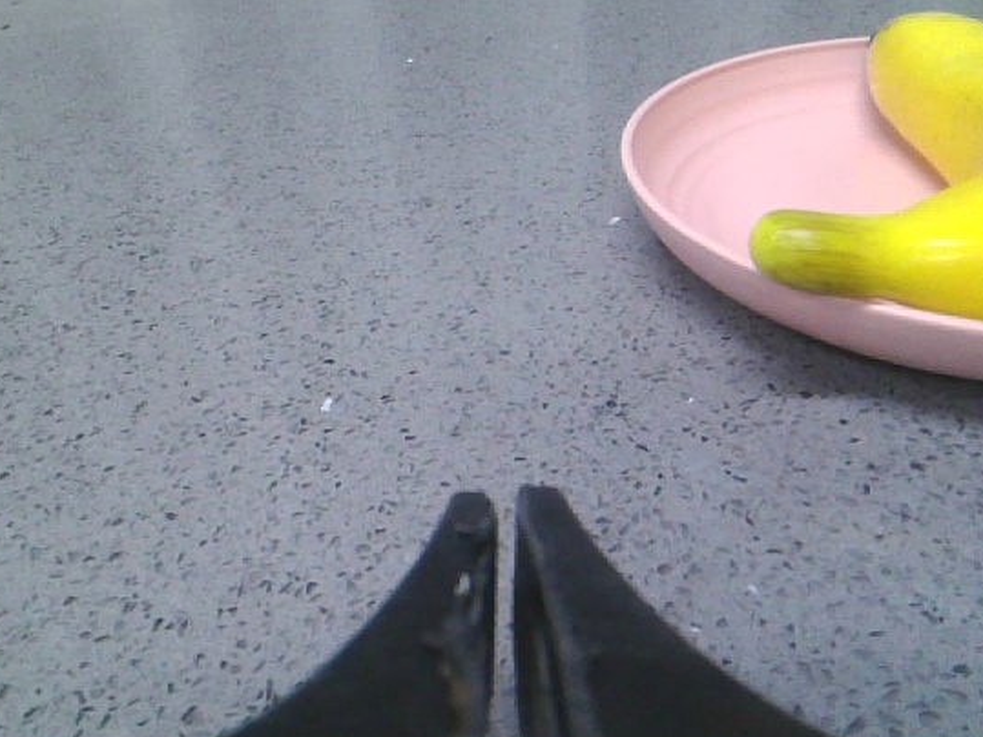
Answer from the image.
Please find the distance between the plate at pixel (x=739, y=152) and the gripper's fingertips. Answer: The fingertips are 23.7 centimetres from the plate at pixel (x=739, y=152).
Based on the hand-eye camera, up or down to aim at the banana at pixel (x=976, y=214)? Answer: Up from the camera's view.
Given the gripper's current pointing direction, how far ahead of the fingertips is the banana at pixel (x=976, y=214)? Answer: 8.7 centimetres forward.
